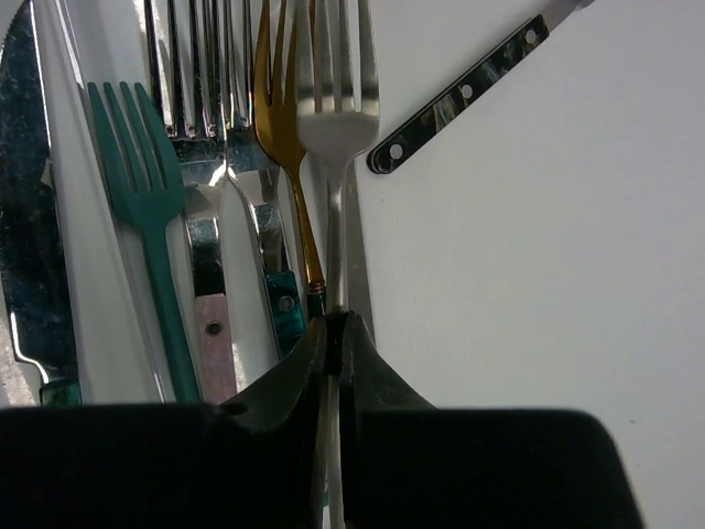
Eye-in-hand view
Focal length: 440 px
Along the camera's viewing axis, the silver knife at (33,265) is 14 cm out.
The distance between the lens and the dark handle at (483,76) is 20 cm.
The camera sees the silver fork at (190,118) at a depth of 15 cm.
